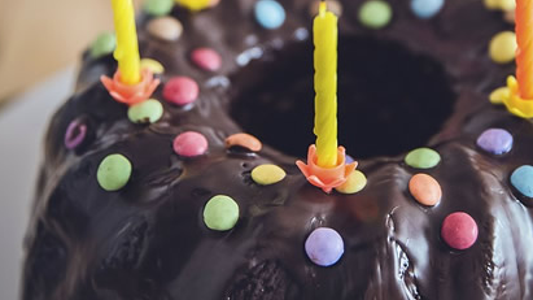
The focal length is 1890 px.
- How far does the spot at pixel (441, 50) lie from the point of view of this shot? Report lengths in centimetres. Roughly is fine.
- Approx. 70 cm.
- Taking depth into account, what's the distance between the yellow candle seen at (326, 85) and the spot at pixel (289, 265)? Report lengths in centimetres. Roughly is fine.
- Approx. 7 cm.
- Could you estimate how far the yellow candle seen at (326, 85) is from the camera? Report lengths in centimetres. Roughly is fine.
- Approx. 58 cm.
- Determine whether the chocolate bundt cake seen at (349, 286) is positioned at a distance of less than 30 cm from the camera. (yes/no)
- No.
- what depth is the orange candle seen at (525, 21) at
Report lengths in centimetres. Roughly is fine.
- Approx. 62 cm.
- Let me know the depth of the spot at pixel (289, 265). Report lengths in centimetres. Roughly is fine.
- Approx. 61 cm.
